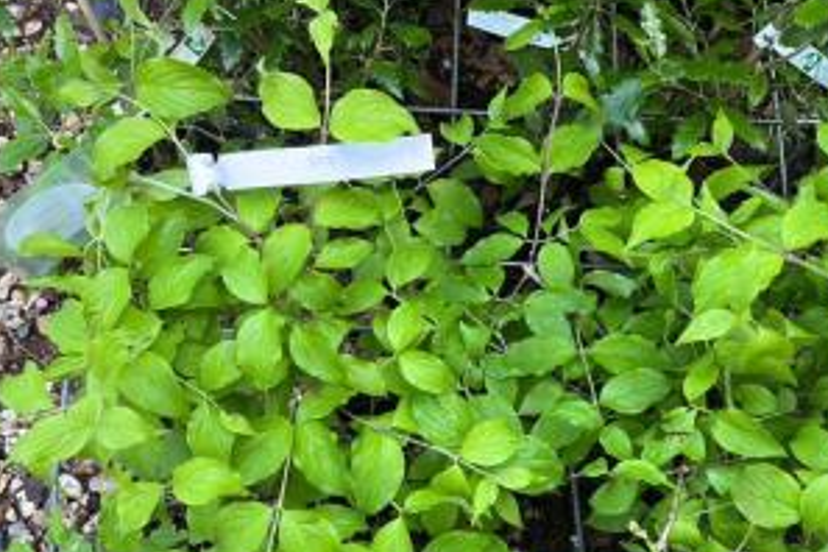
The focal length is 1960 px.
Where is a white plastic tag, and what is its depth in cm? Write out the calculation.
Pixel: (310, 165)
Opposite edges: (188, 174), (433, 154)
Size in the image = √((433 - 188)² + (174 - 154)²) = 246 px
Real size ≈ 16.2 cm
Depth = focal length · real size / size in the image = 1960 · 16.2 / 246 = 129.1 cm
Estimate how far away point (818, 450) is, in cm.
126.8
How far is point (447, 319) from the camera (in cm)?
133.3
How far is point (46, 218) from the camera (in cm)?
138.0
